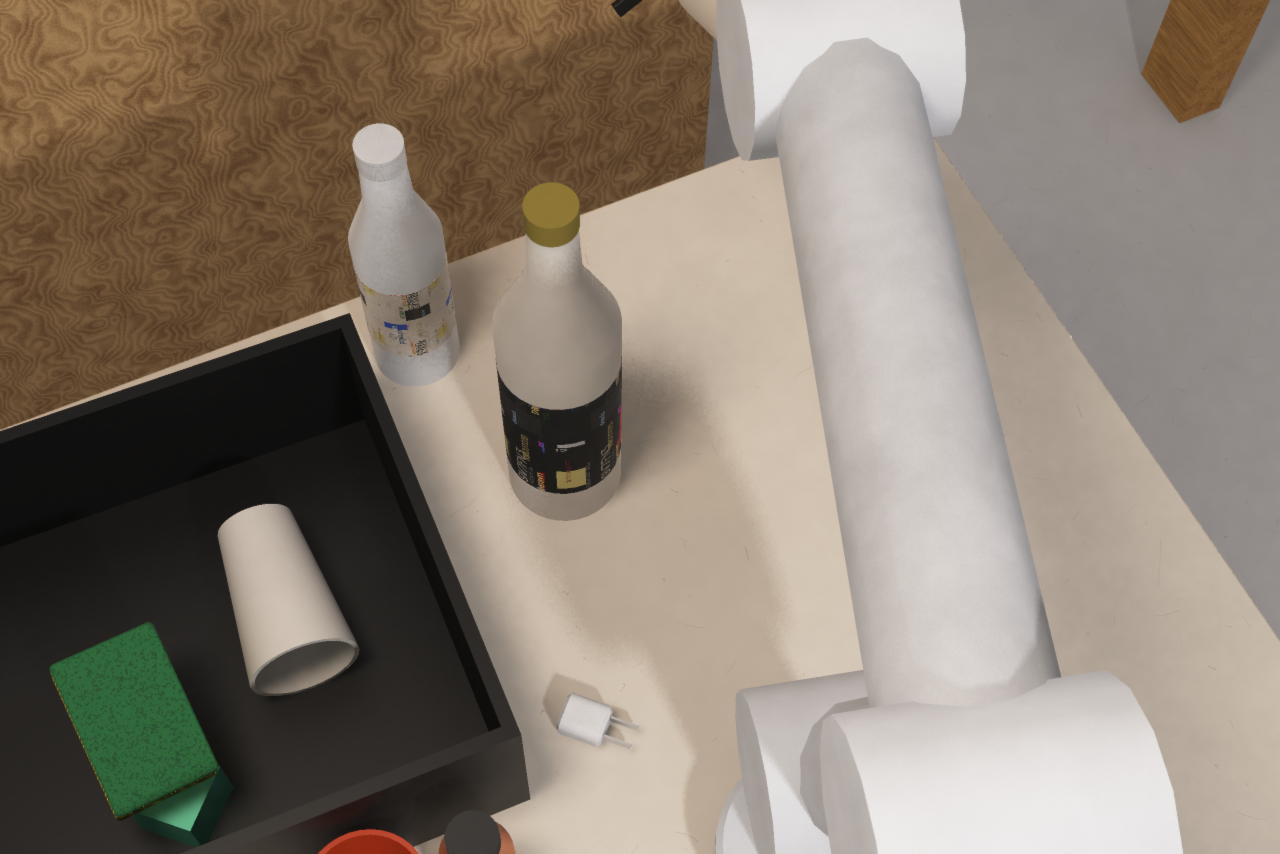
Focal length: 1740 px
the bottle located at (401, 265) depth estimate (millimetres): 1086
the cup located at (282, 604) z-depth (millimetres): 1055
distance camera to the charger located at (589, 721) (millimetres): 1075
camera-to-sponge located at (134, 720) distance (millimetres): 989
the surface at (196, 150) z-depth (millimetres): 1534
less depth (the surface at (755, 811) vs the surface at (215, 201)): surface at (755, 811)
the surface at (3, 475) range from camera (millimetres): 1077
